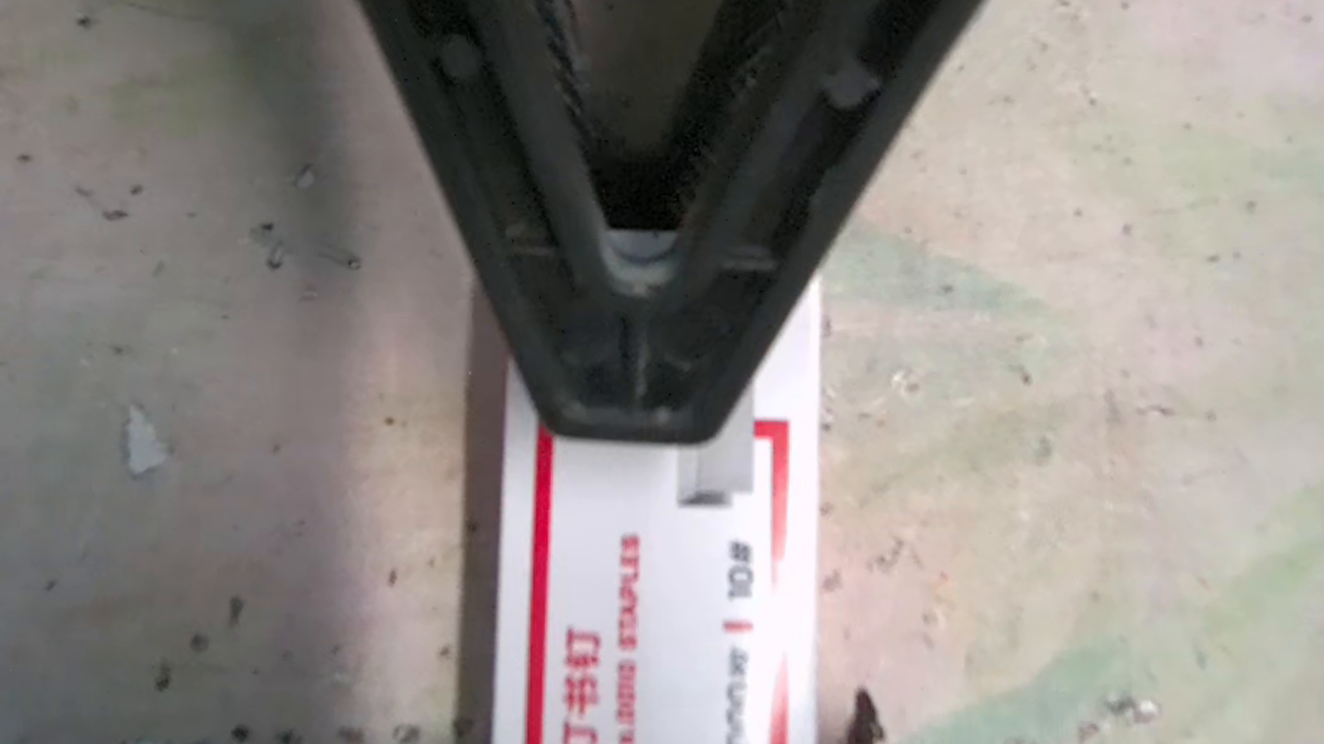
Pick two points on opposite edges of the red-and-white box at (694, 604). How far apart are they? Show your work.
Actual size ≈ 2.9 cm
Opposite edges: (498, 603), (814, 606)
Size in the image = sqrt((814 - 498)^2 + (606 - 603)^2) = 316 px
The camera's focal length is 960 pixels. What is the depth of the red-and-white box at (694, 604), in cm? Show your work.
Depth = focal length * actual size / size in the image = 960 * 2.9 / 316 = 8.8 cm
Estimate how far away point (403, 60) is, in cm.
6.1
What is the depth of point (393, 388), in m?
0.104
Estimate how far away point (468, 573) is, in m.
0.102
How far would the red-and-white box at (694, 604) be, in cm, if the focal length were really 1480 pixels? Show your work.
Depth = focal length * actual size / size in the image = 1480 * 2.9 / 316 = 13.6 cm
